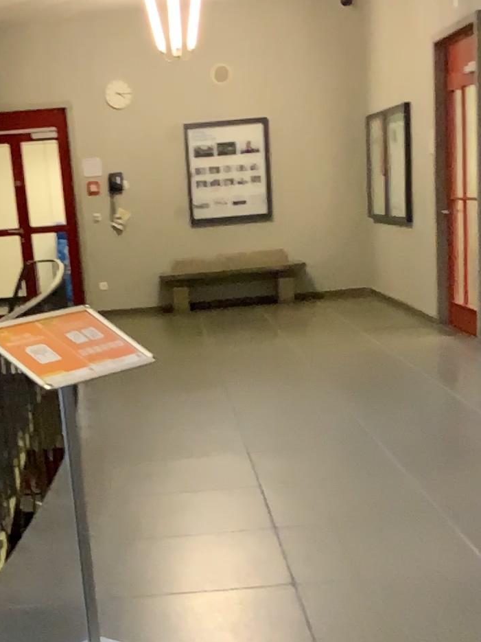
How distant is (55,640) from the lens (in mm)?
3414

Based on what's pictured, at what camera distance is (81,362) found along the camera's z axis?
2990 millimetres

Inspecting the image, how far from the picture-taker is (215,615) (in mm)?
3569

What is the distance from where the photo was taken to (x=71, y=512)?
15.6ft

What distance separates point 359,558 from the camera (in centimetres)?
406
